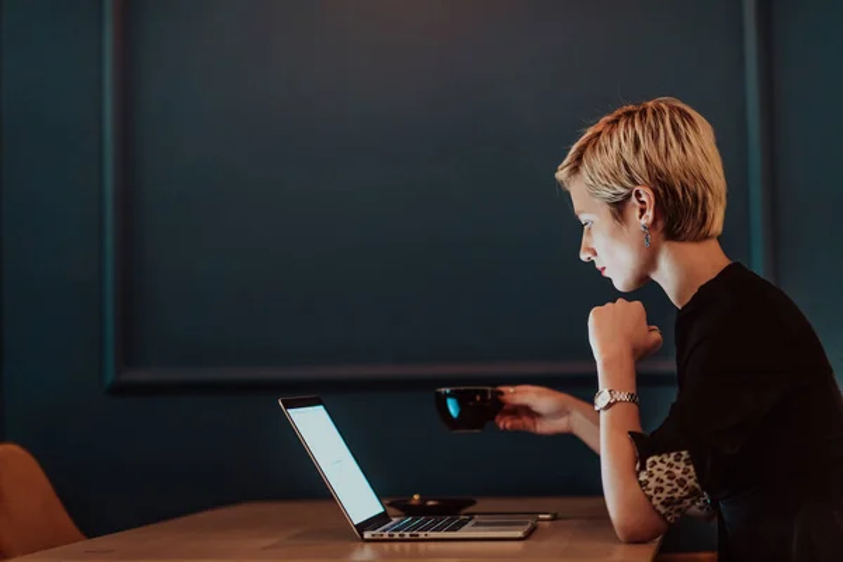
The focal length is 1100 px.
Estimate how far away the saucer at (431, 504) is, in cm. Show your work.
Edge pixels: (386, 503), (475, 503)
Real size ~ 16.4 cm
Apparent size = 475 - 386 = 89 px
Distance from the camera = focal length * real size / apparent size = 1100 * 16.4 / 89 = 202.7 cm
